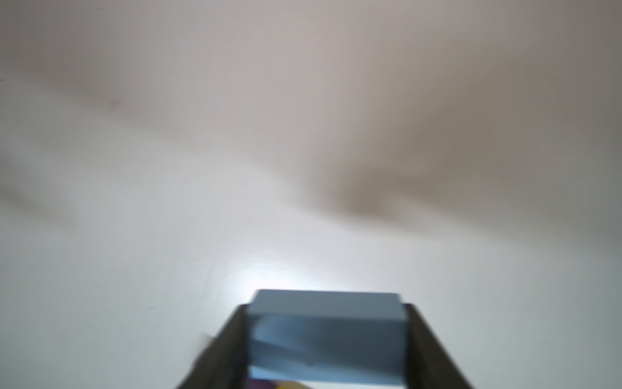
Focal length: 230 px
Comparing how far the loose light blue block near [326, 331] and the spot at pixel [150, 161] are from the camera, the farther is the spot at pixel [150, 161].
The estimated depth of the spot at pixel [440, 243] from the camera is 5.6 in.
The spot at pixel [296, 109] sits 5.8 in from the camera.
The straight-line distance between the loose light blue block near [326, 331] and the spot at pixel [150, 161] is 6.2 in.
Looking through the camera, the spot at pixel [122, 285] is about 7.1 in away.
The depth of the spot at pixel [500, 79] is 5.1 in.
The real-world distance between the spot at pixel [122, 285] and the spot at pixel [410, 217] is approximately 8.3 in.
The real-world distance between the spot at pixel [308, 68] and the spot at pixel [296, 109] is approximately 0.9 in.
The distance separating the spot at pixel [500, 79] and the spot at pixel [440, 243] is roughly 3.8 in.
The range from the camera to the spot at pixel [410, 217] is 5.7 in.
